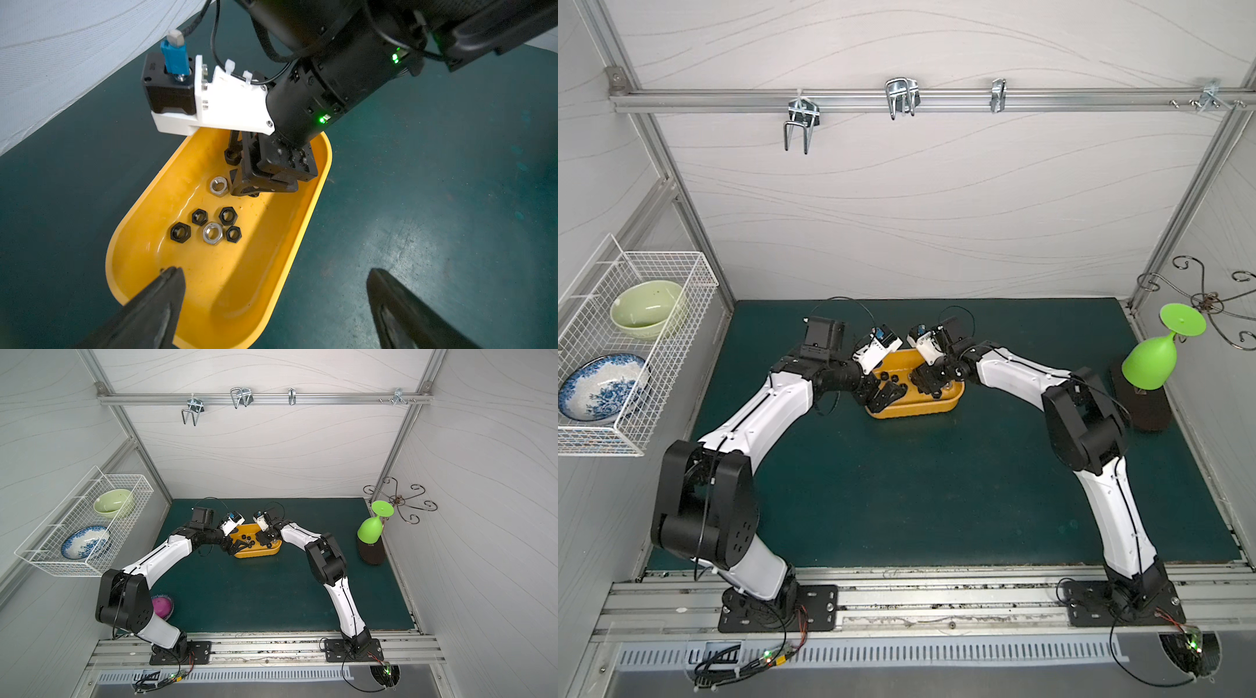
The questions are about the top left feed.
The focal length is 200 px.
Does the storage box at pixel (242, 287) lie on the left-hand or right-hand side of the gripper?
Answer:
Left.
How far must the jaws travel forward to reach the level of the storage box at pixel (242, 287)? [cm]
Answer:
8.2cm.
